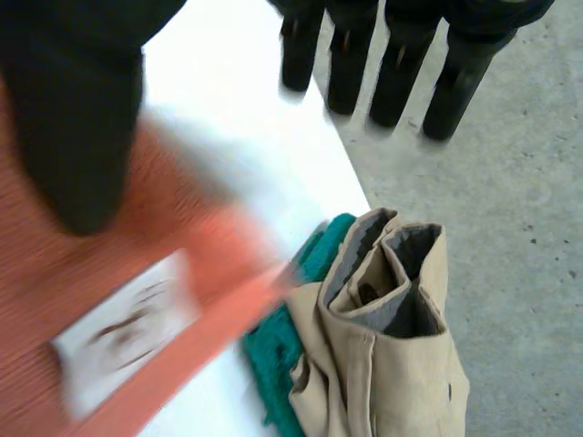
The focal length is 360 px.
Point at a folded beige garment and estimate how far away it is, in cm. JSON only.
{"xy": [383, 345], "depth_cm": 14.9}
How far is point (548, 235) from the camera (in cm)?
52.3
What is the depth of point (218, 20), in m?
0.33
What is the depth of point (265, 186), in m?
0.30
